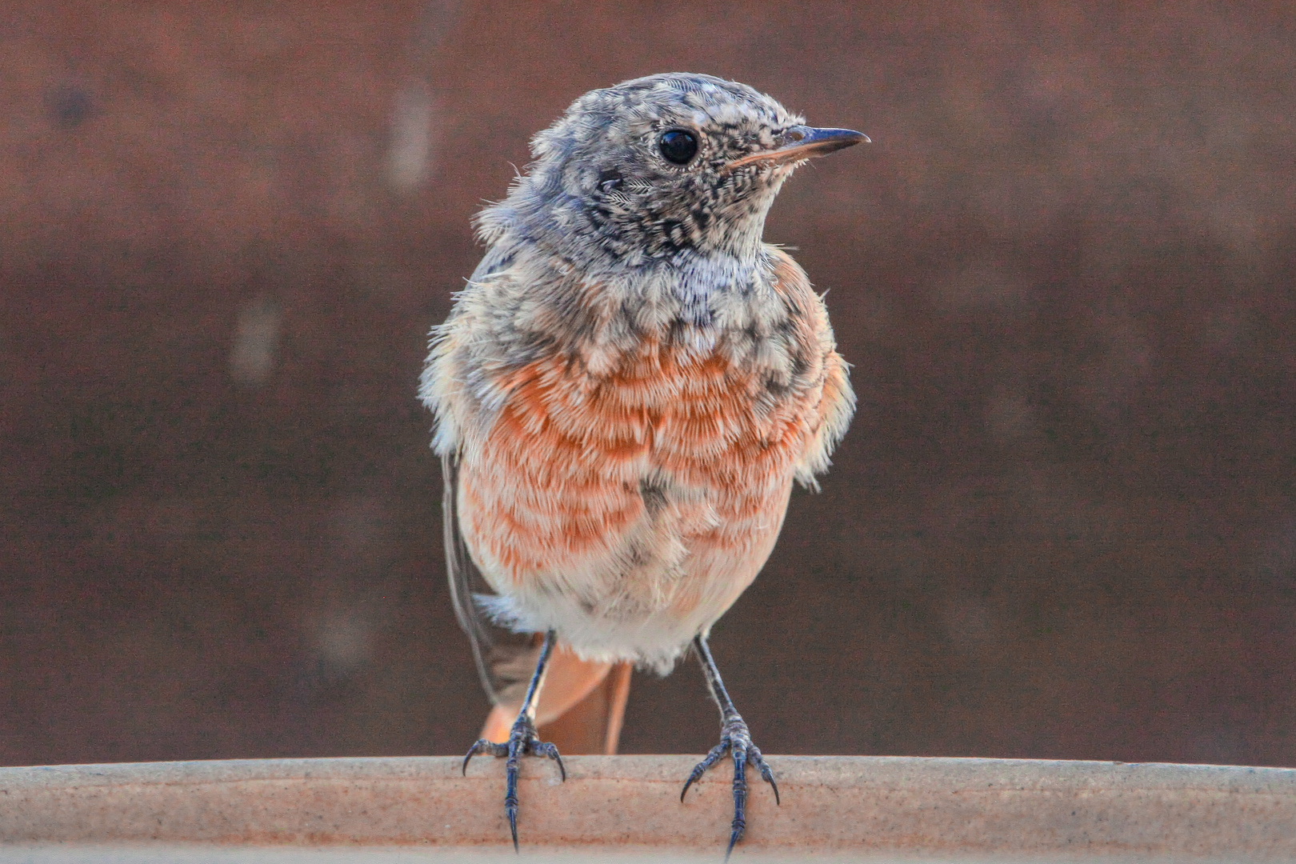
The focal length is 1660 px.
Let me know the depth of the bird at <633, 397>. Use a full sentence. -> Measured from the camera, the bird at <633, 397> is 0.190 m away.
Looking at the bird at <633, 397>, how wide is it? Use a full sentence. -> The estimated width of the bird at <633, 397> is 0.050 m.
